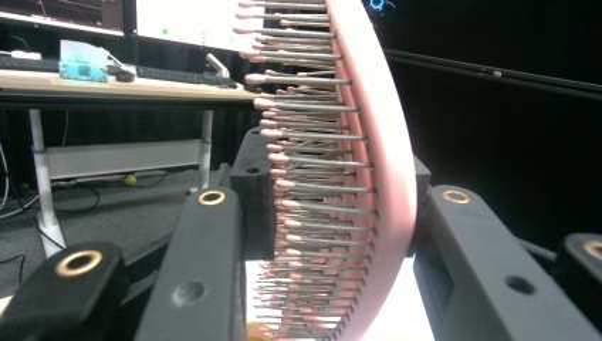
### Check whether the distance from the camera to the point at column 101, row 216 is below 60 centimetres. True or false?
False.

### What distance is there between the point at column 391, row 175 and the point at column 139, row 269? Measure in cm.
6.1

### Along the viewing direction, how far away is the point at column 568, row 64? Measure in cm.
86.5

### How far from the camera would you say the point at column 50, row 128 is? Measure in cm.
132.1

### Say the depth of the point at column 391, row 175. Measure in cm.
7.2

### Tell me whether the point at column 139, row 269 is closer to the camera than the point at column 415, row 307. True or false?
True.

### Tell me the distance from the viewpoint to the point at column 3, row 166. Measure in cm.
127.0

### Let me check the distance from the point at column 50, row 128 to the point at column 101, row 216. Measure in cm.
49.8

